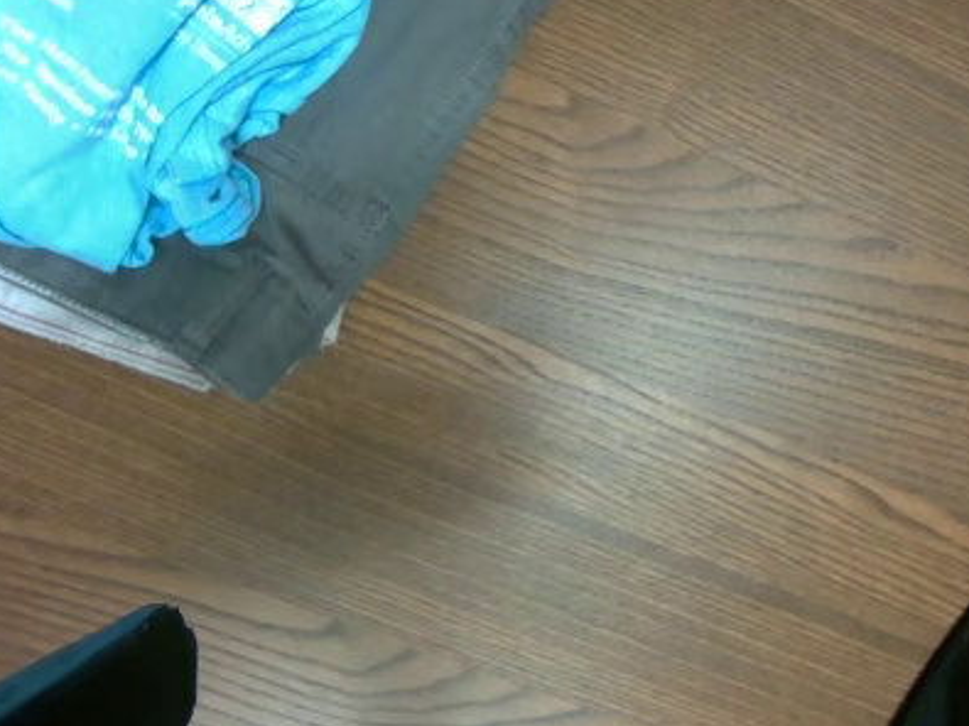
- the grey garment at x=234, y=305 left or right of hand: left
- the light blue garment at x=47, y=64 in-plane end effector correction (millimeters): left by 185, up by 47
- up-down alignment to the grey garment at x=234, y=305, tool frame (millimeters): down by 39
